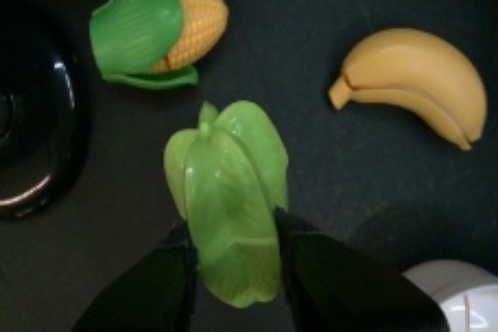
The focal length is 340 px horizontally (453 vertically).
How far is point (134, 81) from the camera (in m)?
0.200
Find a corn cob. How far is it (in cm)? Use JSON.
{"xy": [160, 25], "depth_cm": 18.2}
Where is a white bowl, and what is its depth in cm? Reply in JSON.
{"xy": [464, 315], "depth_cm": 19.4}
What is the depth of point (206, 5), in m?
0.184
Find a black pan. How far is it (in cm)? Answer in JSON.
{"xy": [3, 103], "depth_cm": 20.9}
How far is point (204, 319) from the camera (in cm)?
24.0
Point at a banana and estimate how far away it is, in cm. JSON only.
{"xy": [416, 81], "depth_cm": 19.9}
